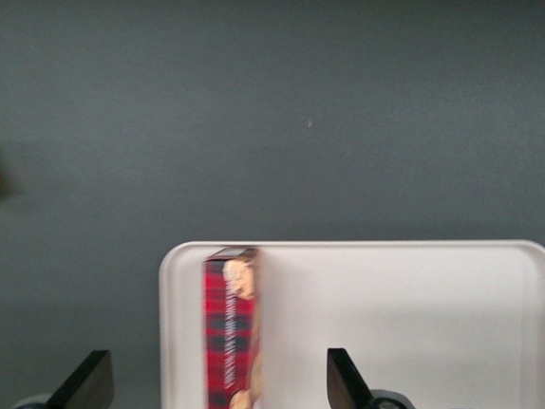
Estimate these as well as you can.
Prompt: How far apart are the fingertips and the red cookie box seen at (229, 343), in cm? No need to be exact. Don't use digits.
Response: twelve centimetres

